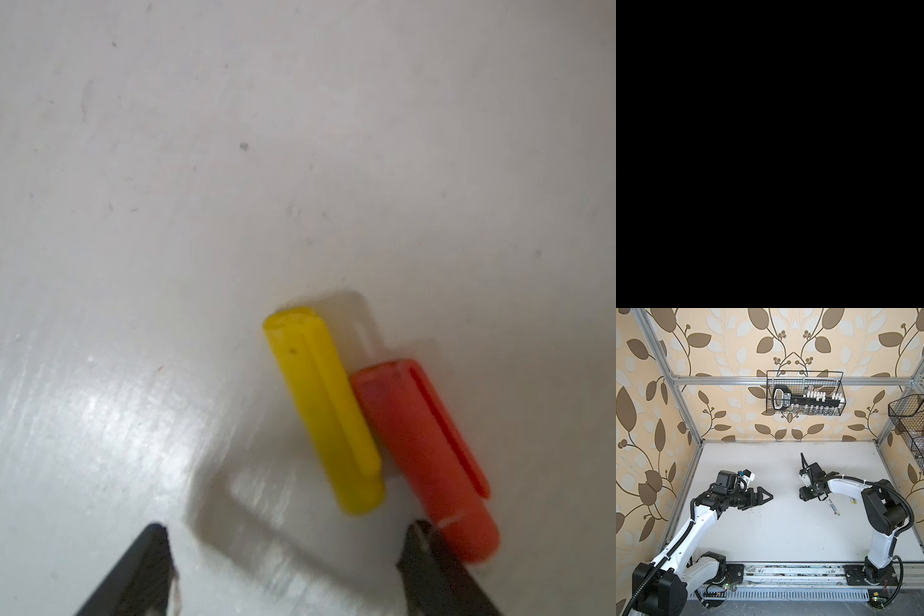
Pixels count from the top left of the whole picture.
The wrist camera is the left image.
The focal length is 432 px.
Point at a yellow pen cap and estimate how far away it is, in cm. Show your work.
Pixel: (321, 407)
Opposite edges: (302, 421), (355, 398)
Span in pixels = sqrt((355 - 302)^2 + (421 - 398)^2) = 58 px
Actual span ≈ 1.2 cm
Depth = focal length * actual span / span in pixels = 432 * 1.2 / 58 = 8.9 cm
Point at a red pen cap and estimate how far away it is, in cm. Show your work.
Pixel: (431, 456)
Opposite edges: (377, 364), (488, 558)
Span in pixels = sqrt((488 - 377)^2 + (558 - 364)^2) = 224 px
Actual span ≈ 4.3 cm
Depth = focal length * actual span / span in pixels = 432 * 4.3 / 224 = 8.3 cm
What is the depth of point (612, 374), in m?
0.087
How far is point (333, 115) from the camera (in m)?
0.090
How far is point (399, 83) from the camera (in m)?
0.088
